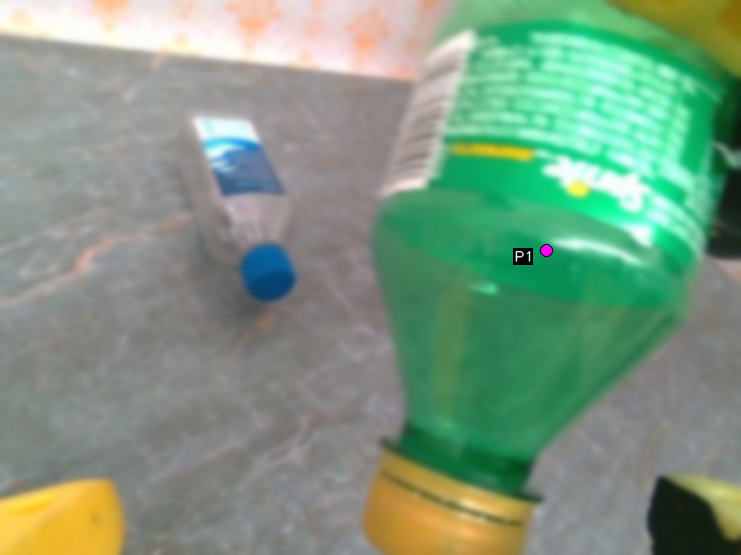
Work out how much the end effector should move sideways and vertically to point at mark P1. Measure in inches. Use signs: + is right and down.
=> (1.0, -1.7)
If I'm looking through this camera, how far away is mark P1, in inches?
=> 3.4
